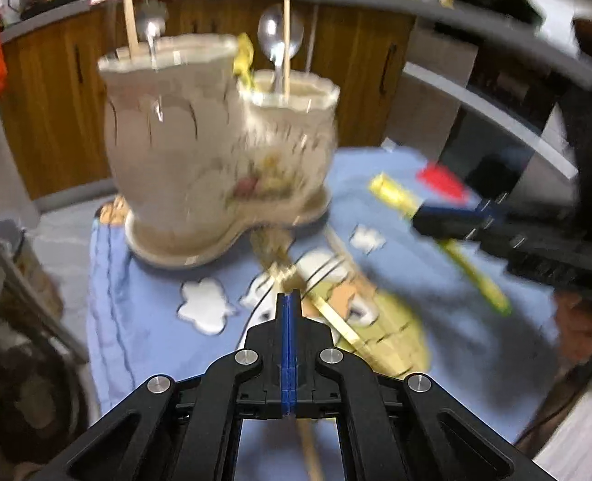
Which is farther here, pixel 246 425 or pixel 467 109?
pixel 467 109

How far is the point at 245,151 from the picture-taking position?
0.164 m

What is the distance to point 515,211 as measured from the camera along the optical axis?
0.145 meters

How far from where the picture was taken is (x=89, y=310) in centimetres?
16.0

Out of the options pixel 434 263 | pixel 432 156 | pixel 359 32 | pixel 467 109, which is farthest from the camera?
pixel 359 32

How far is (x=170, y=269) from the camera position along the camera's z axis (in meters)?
0.199

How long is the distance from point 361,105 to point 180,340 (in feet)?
2.636

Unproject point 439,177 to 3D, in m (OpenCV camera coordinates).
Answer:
(0.208, -0.089, 0.362)

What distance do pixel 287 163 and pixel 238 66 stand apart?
0.288 feet

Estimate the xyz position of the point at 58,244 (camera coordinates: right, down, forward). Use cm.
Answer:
(-88.0, 2.1, 77.0)

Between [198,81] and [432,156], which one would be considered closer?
[198,81]

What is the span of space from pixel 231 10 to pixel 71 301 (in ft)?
3.462

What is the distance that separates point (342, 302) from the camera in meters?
0.205

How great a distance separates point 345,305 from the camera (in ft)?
0.668

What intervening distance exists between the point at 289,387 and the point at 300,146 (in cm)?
15.1

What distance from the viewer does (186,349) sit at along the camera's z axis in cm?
16.2

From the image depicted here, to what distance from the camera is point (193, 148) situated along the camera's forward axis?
0.133m
